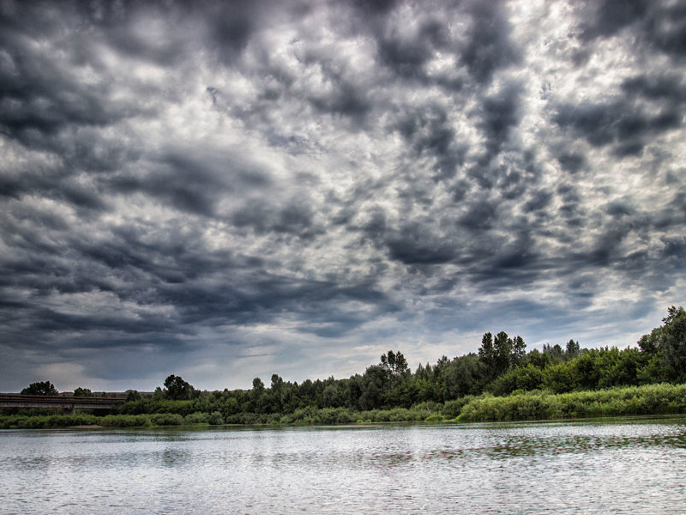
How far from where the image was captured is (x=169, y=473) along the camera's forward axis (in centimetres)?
3241

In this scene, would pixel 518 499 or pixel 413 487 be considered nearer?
pixel 518 499

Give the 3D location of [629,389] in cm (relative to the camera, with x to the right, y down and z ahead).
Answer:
(4360, 2001, 7241)

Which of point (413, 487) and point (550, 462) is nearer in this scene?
point (413, 487)

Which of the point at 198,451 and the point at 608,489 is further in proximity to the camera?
the point at 198,451

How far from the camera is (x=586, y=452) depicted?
89.6 feet

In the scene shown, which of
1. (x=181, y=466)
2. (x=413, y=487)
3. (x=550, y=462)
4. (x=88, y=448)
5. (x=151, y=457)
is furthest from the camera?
(x=88, y=448)

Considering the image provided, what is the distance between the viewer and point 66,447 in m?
64.5

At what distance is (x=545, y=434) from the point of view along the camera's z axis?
1728 inches

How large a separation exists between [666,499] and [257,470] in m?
24.4

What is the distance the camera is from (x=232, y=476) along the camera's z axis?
1150 inches

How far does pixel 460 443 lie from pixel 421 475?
65.6 feet

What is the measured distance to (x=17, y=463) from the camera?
41.4 metres

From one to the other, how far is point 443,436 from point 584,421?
2328cm

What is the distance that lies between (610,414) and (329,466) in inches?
2379

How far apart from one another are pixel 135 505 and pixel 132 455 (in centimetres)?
3337

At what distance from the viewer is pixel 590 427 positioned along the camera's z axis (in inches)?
1913

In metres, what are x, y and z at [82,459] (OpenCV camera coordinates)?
(-23.97, 18.62, 44.77)

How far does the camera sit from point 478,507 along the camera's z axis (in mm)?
15406

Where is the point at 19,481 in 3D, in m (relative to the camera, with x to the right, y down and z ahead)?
(-19.55, 13.56, 29.42)

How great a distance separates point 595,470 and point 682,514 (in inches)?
362

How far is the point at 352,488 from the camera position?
2157 centimetres

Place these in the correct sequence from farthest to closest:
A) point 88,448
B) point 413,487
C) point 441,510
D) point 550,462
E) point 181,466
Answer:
point 88,448 → point 181,466 → point 550,462 → point 413,487 → point 441,510
